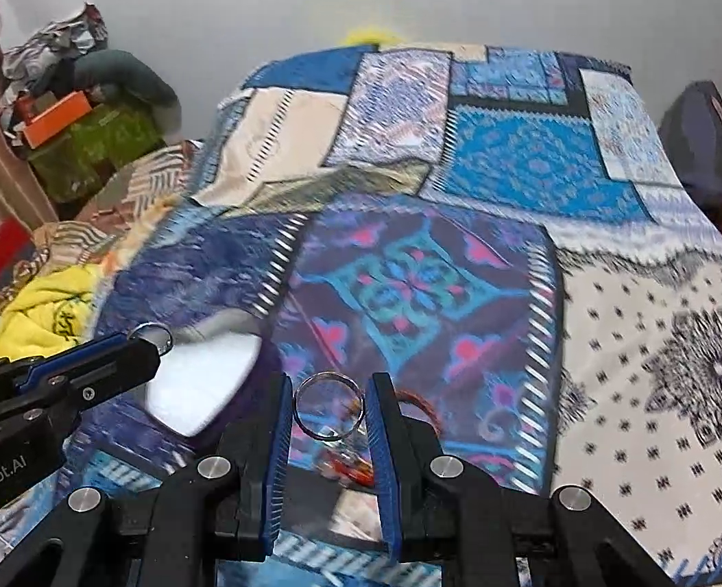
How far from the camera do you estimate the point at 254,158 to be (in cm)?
61.1

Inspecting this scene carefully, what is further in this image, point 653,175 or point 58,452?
point 653,175

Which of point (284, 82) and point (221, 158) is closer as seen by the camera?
point (221, 158)

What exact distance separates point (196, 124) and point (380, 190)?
5.127 feet

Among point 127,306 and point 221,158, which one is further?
point 221,158

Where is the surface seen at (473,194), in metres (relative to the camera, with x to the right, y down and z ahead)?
(0.123, -0.106, 0.442)

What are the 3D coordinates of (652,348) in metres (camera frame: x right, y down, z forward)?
(0.185, 0.035, 0.221)

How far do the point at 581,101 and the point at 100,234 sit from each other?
1.046 m

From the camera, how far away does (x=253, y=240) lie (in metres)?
0.355

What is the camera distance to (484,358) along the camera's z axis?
252mm

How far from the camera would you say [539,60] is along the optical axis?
617 mm

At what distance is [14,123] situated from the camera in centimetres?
124.7

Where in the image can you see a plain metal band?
[328,405]

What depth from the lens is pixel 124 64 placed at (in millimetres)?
1285

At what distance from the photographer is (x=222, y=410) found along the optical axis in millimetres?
225

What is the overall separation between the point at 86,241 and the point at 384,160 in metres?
0.737

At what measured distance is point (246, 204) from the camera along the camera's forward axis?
53.0 cm

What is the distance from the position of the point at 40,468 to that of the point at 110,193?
3.991 ft
